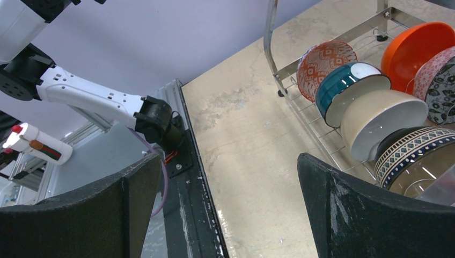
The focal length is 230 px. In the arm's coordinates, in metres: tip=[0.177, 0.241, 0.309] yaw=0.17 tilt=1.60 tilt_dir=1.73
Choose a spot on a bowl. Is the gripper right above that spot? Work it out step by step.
Bowl: pixel (356, 79)
Going straight down, the gripper lands at: (314, 256)
Offset right in the image ≈ 0.128 m
Offset up in the image ≈ 0.186 m
Image right, in the arm's axes = (cos(yaw), sin(yaw)) = (cos(0.17), sin(0.17)) = (0.986, 0.169)
Image up, in the arm's axes = (-sin(yaw), cos(yaw)) = (-0.169, 0.986)
Move = offset right · image right + offset up · image up = 0.128 · (0.986, 0.169) + 0.186 · (-0.169, 0.986) = (0.095, 0.205) m
Goal = tip + move = (0.177, 0.241) + (0.095, 0.205) = (0.272, 0.446) m
Distance to move = √(0.095² + 0.205²) = 0.226 m
Lined up (within 0.02 m)? 0.226 ≥ 0.02, so no
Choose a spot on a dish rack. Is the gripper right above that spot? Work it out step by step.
Dish rack: pixel (326, 135)
Going straight down, the gripper lands at: (314, 256)
Offset right in the image ≈ 0.073 m
Offset up in the image ≈ 0.210 m
Image right, in the arm's axes = (cos(yaw), sin(yaw)) = (cos(0.17), sin(0.17)) = (0.986, 0.169)
Image up, in the arm's axes = (-sin(yaw), cos(yaw)) = (-0.169, 0.986)
Move = offset right · image right + offset up · image up = 0.073 · (0.986, 0.169) + 0.210 · (-0.169, 0.986) = (0.036, 0.219) m
Goal = tip + move = (0.177, 0.241) + (0.036, 0.219) = (0.213, 0.460) m
Distance to move = √(0.036² + 0.219²) = 0.222 m
Lined up (within 0.02 m)? 0.222 ≥ 0.02, so no
